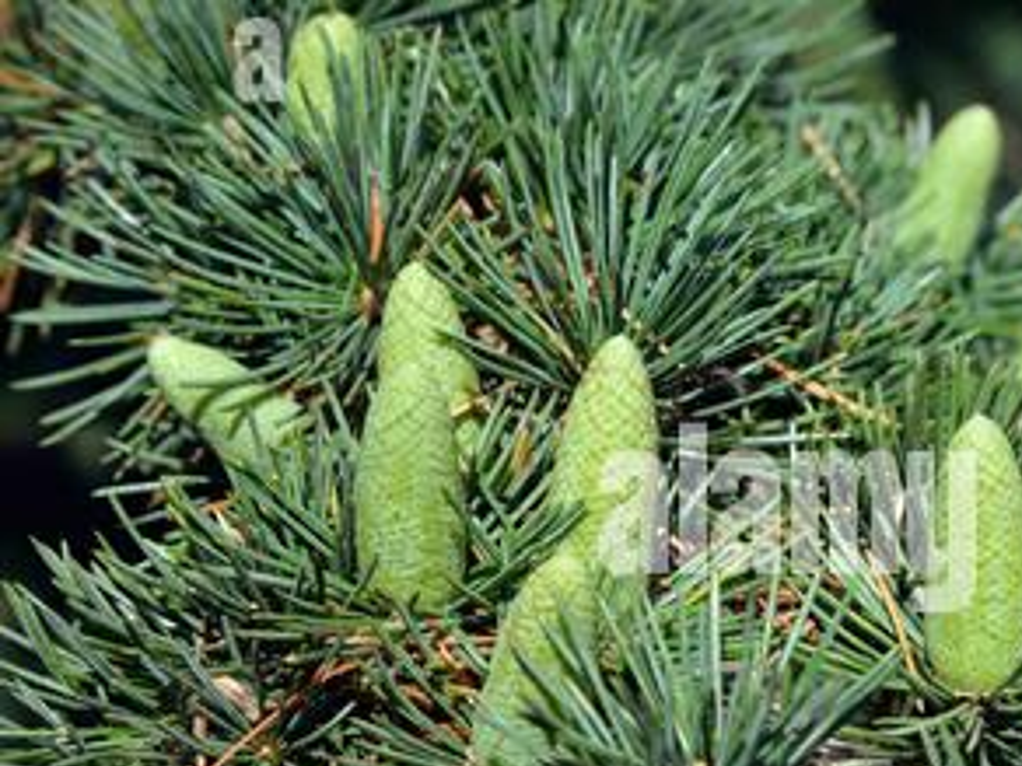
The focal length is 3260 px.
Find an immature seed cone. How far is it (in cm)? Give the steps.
Location: (981, 564)
Opposite edges: (978, 694), (985, 417)
Apparent size = sqrt((985 - 978)^2 + (694 - 417)^2) = 277 px
Real size: about 4.5 cm
Depth = focal length * real size / apparent size = 3260 * 4.5 / 277 = 53.0 cm
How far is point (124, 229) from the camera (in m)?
0.628
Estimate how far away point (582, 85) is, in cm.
60.6
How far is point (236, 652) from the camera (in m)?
0.536
